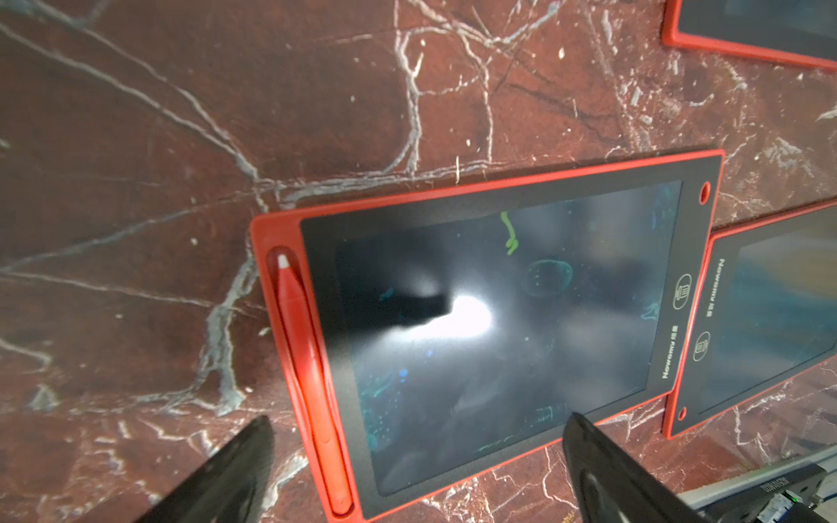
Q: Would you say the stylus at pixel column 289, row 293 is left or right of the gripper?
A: For the stylus at pixel column 289, row 293, it's left.
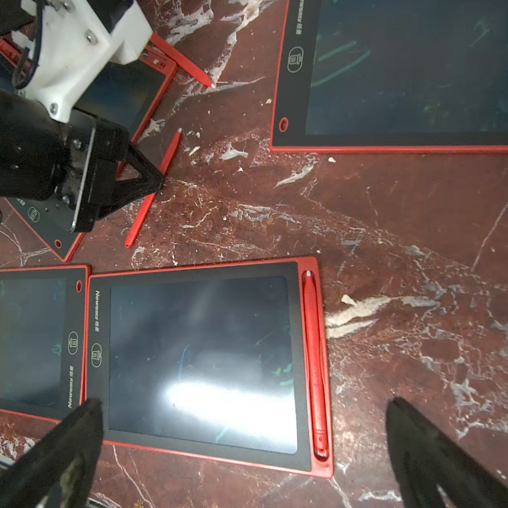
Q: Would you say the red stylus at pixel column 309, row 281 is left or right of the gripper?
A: For the red stylus at pixel column 309, row 281, it's right.
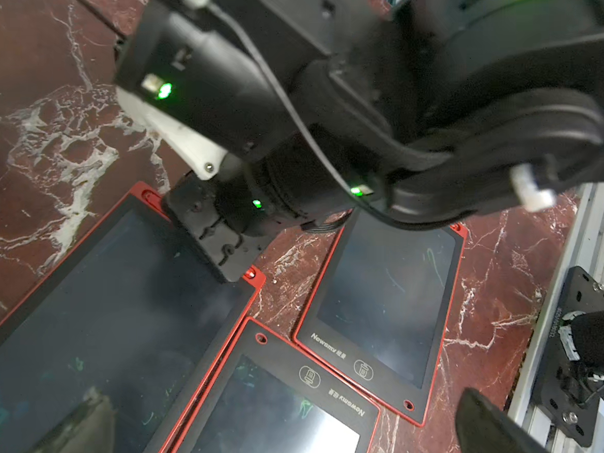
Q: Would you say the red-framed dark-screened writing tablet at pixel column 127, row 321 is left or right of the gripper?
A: For the red-framed dark-screened writing tablet at pixel column 127, row 321, it's left.
